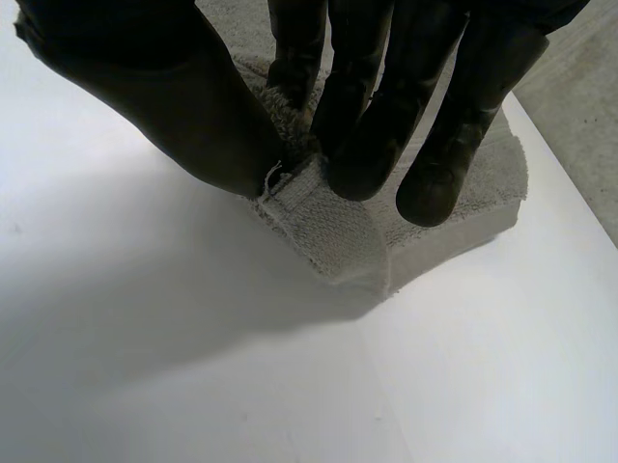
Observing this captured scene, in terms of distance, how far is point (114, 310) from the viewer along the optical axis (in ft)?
0.409

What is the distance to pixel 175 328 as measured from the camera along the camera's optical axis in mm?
133

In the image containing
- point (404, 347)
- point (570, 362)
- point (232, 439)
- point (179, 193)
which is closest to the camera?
point (232, 439)

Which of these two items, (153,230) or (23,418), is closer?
(23,418)

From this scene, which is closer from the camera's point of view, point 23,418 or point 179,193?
point 23,418

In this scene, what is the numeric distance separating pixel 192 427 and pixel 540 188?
471 mm

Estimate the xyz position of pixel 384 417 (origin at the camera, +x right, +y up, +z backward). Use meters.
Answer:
(0.035, -0.084, -0.168)

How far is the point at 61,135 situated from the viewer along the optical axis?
14.2cm

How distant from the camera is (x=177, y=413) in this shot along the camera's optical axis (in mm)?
121

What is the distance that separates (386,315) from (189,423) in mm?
112

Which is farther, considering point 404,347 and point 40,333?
point 404,347

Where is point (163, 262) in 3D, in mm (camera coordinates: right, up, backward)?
(-53, -13, -141)

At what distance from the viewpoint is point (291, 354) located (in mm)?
155

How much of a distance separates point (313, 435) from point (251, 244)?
80 millimetres

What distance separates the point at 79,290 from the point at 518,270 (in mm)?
314

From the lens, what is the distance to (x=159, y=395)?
12.0 centimetres

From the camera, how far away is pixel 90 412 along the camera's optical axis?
0.109 m

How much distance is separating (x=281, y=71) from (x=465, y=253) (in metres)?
0.199

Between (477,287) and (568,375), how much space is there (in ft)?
0.342

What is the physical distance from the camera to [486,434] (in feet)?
0.658

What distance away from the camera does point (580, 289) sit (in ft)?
1.227

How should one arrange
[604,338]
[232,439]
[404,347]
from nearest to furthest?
[232,439]
[404,347]
[604,338]

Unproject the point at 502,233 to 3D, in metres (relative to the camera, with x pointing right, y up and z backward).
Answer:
(0.170, -0.005, -0.328)
